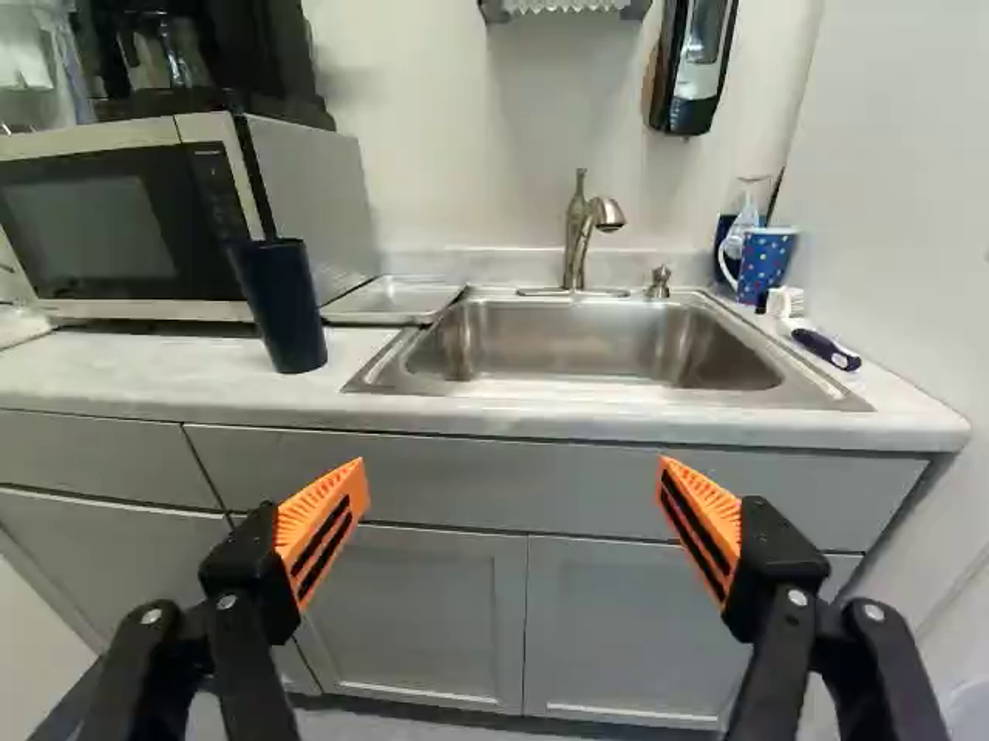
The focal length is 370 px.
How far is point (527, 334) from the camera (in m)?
0.832
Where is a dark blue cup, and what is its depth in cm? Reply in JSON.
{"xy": [280, 306], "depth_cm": 45.5}
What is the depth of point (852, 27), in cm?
53.5
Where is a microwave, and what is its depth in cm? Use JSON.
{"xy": [110, 219], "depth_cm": 53.8}
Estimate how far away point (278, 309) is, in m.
0.456
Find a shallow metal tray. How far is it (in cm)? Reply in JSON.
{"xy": [394, 297], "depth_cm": 76.6}
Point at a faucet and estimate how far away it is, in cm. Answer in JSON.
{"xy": [581, 232], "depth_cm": 73.3}
